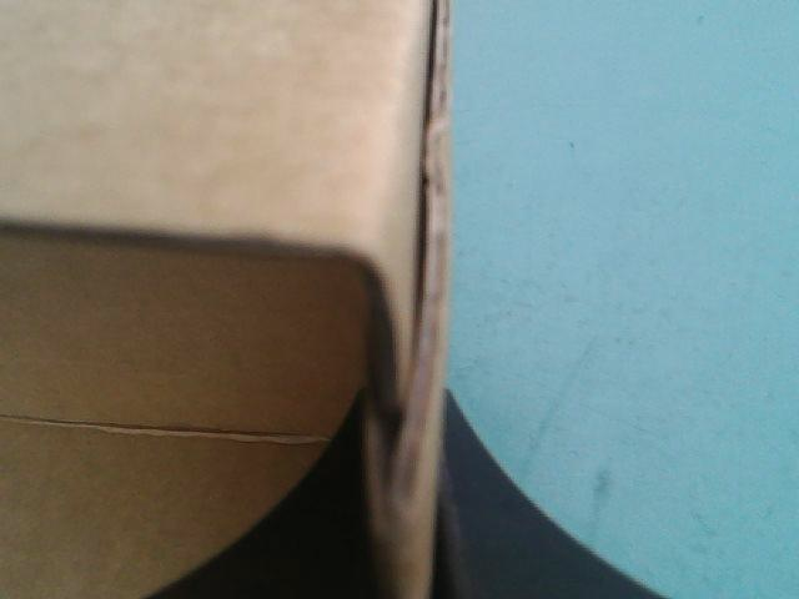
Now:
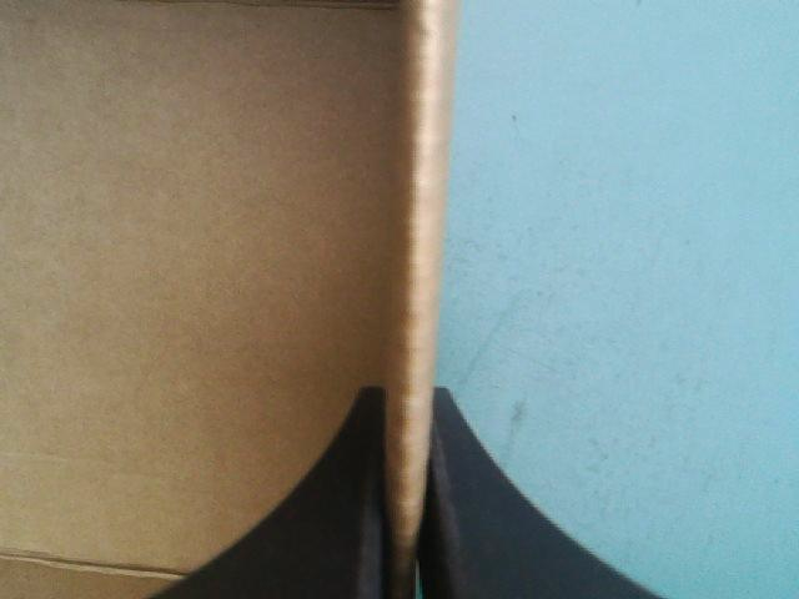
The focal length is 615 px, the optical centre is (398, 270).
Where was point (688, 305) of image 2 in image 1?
[796, 346]
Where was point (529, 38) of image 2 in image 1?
[584, 58]
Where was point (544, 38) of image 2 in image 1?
[600, 57]
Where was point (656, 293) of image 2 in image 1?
[755, 334]
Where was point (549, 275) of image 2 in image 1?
[627, 317]
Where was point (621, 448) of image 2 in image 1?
[731, 522]
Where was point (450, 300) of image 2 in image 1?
[513, 350]
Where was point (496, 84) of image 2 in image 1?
[550, 109]
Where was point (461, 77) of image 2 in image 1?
[510, 105]
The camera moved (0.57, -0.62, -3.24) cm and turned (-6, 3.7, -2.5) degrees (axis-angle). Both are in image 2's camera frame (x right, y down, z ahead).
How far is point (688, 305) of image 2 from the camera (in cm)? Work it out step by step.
Same point in image 1: (796, 346)
Lens distortion: small
Without the rotation = (796, 346) rotated by (6, -3.7, 2.5) degrees = (737, 295)
Disparity in x = 737 − 688 = 49 px
Pixels from centre = 737 − 398 = 339 px
Depth = (focal length × move right − pixels from centre × move ahead) / disparity = (615 × 0.57 − 339 × (-3.24)) / 49 = (350.55 − (-1098.36)) / 49 = 1448.91 / 49 = 29.6 cm
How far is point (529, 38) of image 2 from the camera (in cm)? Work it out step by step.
Same point in image 1: (584, 58)
Lens distortion: small
Without the rotation = (584, 58) rotated by (6, -3.7, 2.5) degrees = (559, -5)
Disparity in y = -5 − 38 = -43 px
Pixels from centre = -5 − 270 = -275 px
Depth = (focal length × move down − pixels from centre × move ahead) / disparity = (615 × (-0.62) − (-275) × (-3.24)) / (-43) = (-381.3 − 891) / (-43) = -1272.3 / (-43) = 29.6 cm
